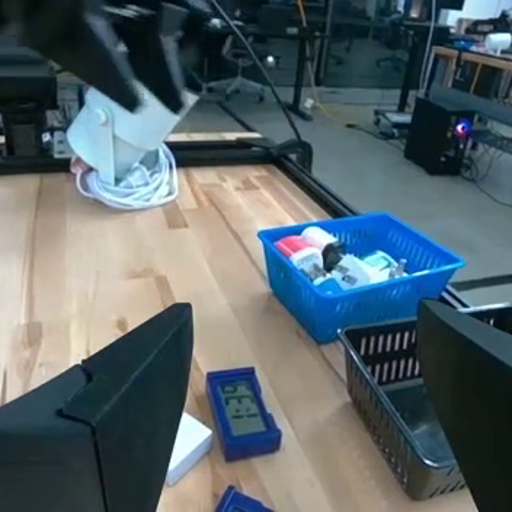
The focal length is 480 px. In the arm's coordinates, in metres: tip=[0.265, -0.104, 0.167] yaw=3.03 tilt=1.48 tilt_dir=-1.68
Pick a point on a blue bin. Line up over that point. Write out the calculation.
Blue bin: at (370, 233)
Going straight down, the gripper lands: below the image
Error right in the image: about 0.098 m
Error up in the image: about 0.356 m
Image right, in the arm's axes = (cos(yaw), sin(yaw)) = (cos(3.03), sin(3.03)) = (-0.994, 0.111)
Image up, in the arm's axes = (-sin(yaw), cos(yaw)) = (-0.111, -0.994)
Move = error right * image right + error up * image up = 0.098 * (-0.994, 0.111) + 0.356 * (-0.111, -0.994) = (-0.137, -0.343) m
New position = tip + move = (0.265, -0.104) + (-0.137, -0.343) = (0.128, -0.447) m
Length of the move = sqrt((-0.137)^2 + (-0.343)^2) = 0.369 m
Already lined up (within 0.02 m)? 0.369 >= 0.02, so no
